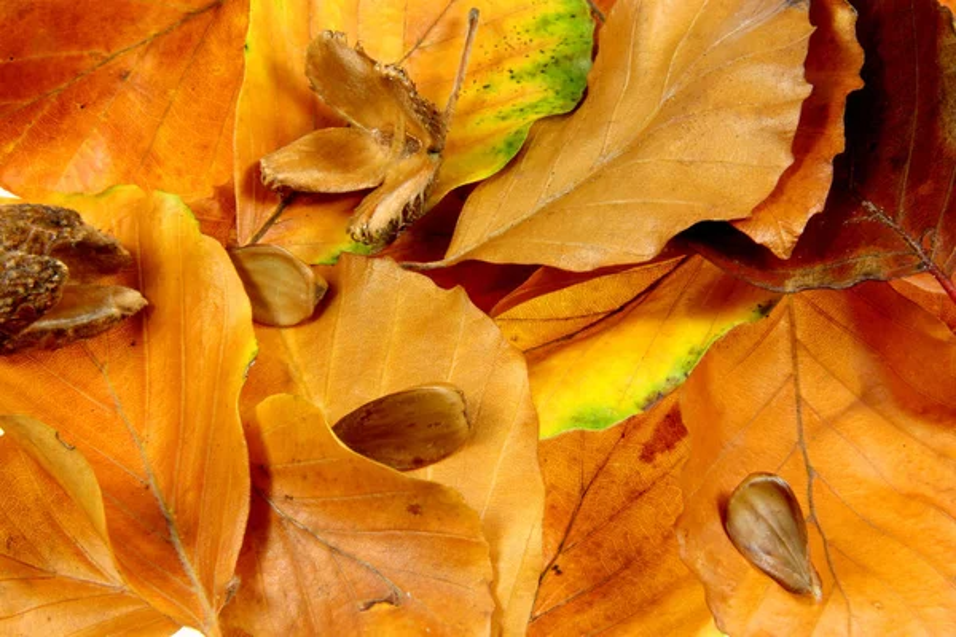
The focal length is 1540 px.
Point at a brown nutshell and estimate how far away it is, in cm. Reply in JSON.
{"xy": [771, 532], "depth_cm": 18.1}
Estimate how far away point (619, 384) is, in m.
0.173
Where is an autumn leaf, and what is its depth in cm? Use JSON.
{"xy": [623, 338], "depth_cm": 17.8}
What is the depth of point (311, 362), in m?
0.178
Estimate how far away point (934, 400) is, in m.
0.182
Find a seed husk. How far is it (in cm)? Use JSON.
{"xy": [408, 427], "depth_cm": 17.4}
